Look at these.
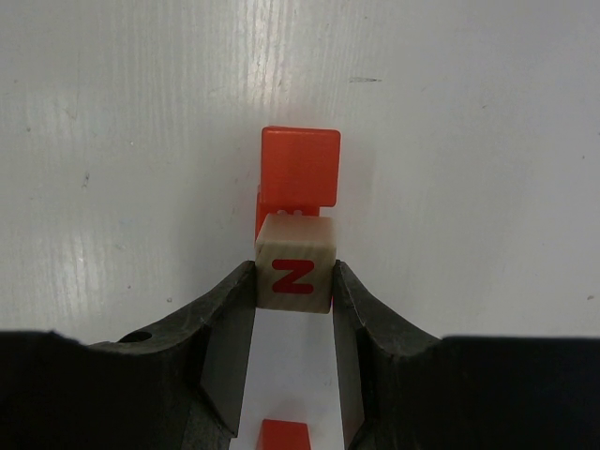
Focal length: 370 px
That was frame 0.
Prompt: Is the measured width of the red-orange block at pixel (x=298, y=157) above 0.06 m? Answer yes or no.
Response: No.

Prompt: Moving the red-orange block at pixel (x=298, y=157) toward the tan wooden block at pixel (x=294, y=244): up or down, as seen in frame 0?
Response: Down.

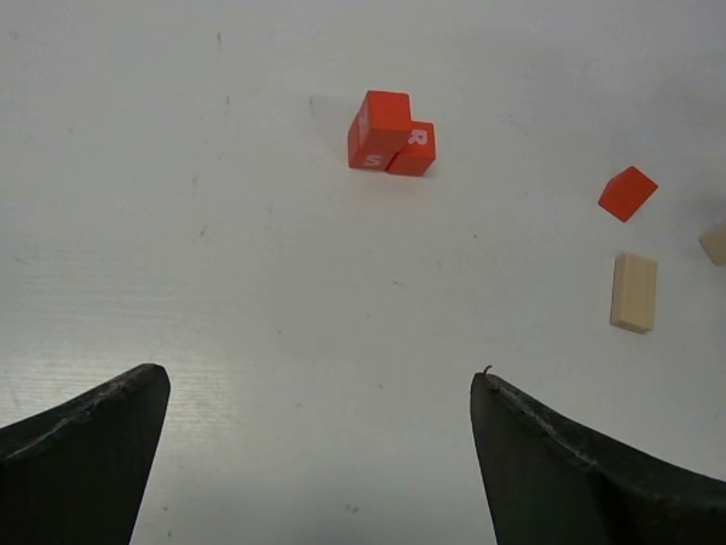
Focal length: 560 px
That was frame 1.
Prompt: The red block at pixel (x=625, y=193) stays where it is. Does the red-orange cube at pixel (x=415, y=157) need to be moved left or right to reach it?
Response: Right.

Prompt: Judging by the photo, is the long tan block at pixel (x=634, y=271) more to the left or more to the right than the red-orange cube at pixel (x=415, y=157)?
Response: Right.

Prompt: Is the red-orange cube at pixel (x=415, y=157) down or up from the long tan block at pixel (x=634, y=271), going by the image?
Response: Up.

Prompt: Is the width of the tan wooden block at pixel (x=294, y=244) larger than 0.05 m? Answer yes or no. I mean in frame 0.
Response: No.

